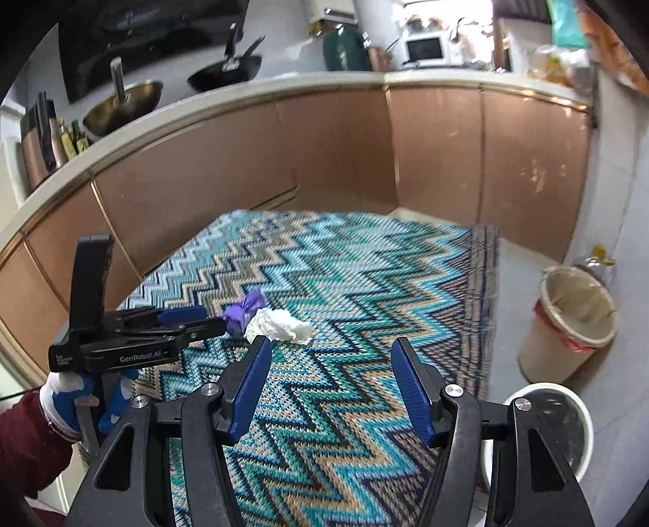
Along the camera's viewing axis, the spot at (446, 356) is 20.5 centimeters out.
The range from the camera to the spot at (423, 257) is 32.3 centimeters.
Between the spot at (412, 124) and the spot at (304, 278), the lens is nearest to the spot at (304, 278).
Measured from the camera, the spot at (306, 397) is 20.6 centimeters away.
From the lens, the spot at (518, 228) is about 84.6 centimeters away.
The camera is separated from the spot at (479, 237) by 30.8 centimeters.
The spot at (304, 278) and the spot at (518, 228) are 100.9 centimeters apart.
